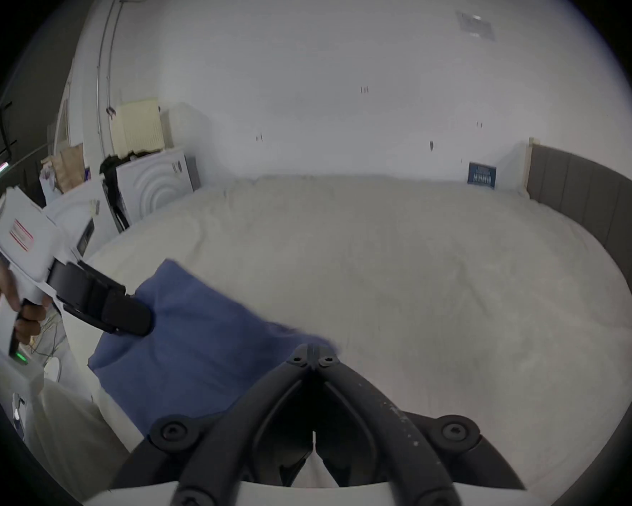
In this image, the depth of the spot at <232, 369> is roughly 0.182 metres.
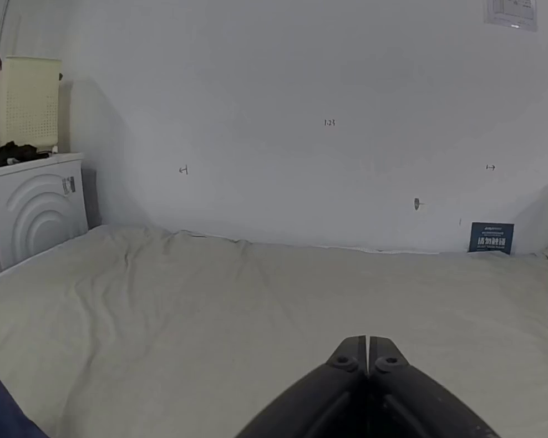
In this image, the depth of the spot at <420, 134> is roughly 1.004 metres.
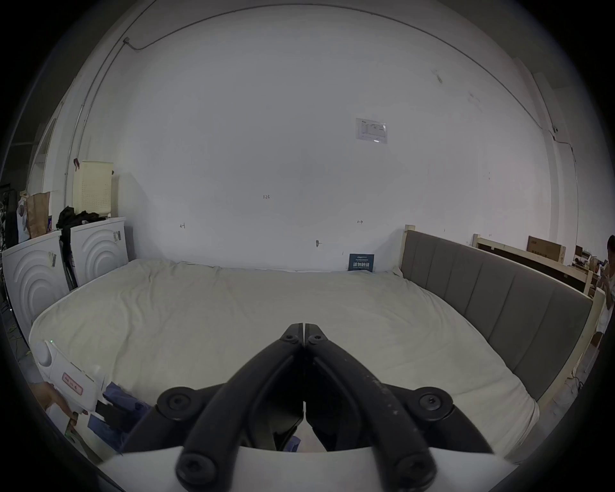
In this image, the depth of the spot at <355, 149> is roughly 1.055 metres.
